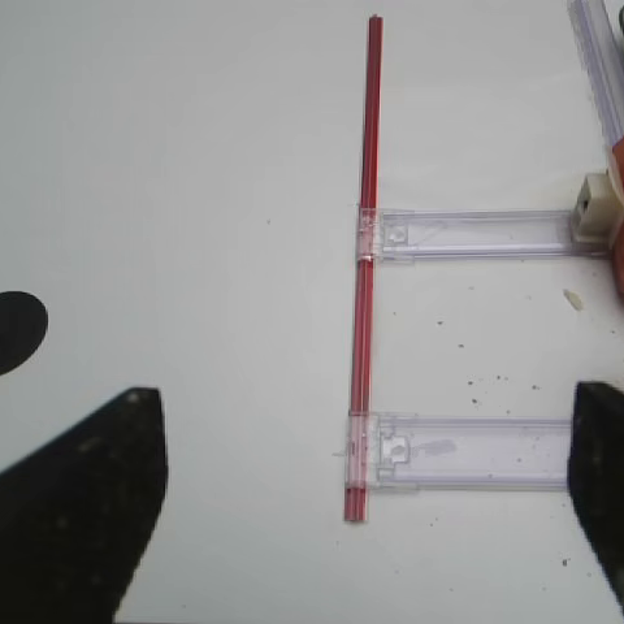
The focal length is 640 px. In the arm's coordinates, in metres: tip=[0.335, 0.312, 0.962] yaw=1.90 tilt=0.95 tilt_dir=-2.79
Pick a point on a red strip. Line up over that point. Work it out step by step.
Red strip: at (360, 360)
Spot straight below the gripper: (382, 586)
Offset right in the picture ≈ -0.008 m
Offset up in the picture ≈ 0.115 m
Picture right, in the arm's axes = (cos(yaw), sin(yaw)) = (cos(1.90), sin(1.90)) = (-0.323, 0.946)
Picture up, in the arm's axes = (-sin(yaw), cos(yaw)) = (-0.946, -0.323)
Move = offset right × picture right + offset up × picture up = -0.008 × (-0.323, 0.946) + 0.115 × (-0.946, -0.323) = (-0.106, -0.045) m
New position = tip + move = (0.335, 0.312) + (-0.106, -0.045) = (0.229, 0.267) m
Distance to move = √((-0.106)² + (-0.045)²) = 0.115 m
Lined up before the move (within 0.02 m)? 0.115 ≥ 0.02, so no
